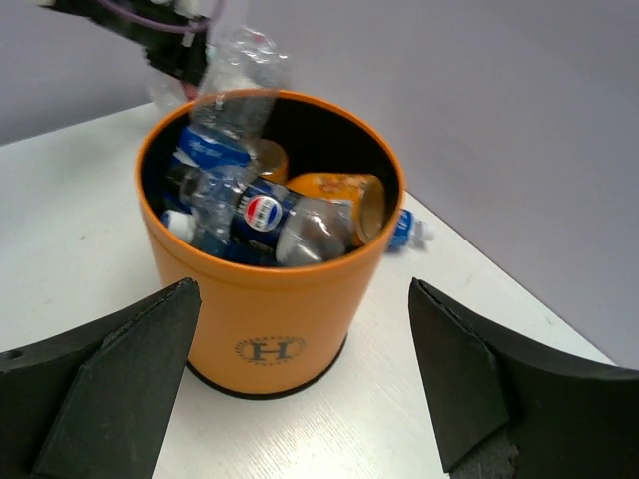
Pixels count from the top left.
<question>Gripper needs to go left or right to reach the tall orange bin seen at (272, 331)?</question>
<answer>left</answer>
<question>Is the small bottle seen at (245, 209) leftward or rightward of the gripper?</question>
<answer>left</answer>
<question>Determine the axial distance between the fingertips and the tall orange bin seen at (272, 331). [centimeters] Roughly is fine.</question>
<answer>7 centimetres</answer>
<question>In the direction the gripper is pointing, how far off is the small bottle seen at (245, 209)? [centimeters] Roughly is fine.</question>
<answer>12 centimetres</answer>
